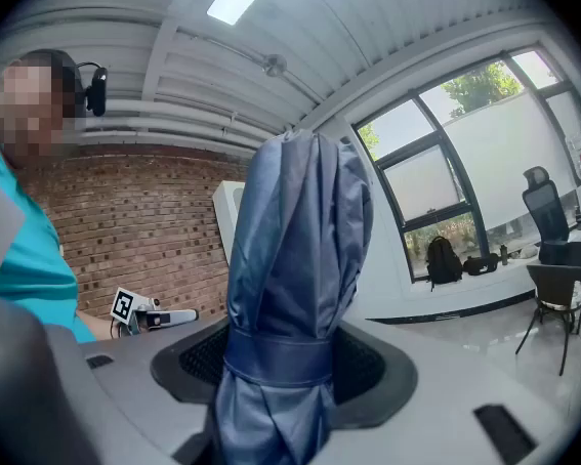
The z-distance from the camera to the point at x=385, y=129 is 5.4 feet.
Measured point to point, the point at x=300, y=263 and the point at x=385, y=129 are 7.9 feet apart.
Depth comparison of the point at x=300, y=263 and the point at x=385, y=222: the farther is the point at x=385, y=222.
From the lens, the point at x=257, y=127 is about 6.0 feet away.
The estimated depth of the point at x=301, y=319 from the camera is 0.2 feet.
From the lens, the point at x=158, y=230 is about 3.2 feet away.
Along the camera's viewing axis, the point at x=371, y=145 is 5.9 feet out.
